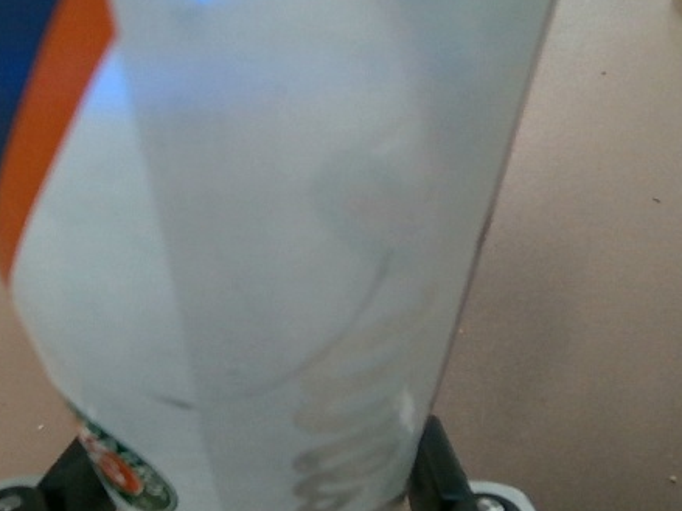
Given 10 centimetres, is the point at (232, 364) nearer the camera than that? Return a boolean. True
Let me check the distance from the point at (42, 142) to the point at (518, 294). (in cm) In the real scene, the point at (42, 142) and the point at (518, 294) are separated by 24.3 centimetres, point to point.
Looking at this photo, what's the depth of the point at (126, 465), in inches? In camera coordinates, the point at (126, 465) has a depth of 4.0 inches.
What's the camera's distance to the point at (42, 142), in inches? In this image, the depth of the point at (42, 142) is roughly 2.3 inches.
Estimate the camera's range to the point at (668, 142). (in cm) The estimated depth of the point at (668, 142) from the camera is 35.9 centimetres.
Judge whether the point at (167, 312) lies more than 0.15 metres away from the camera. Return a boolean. False
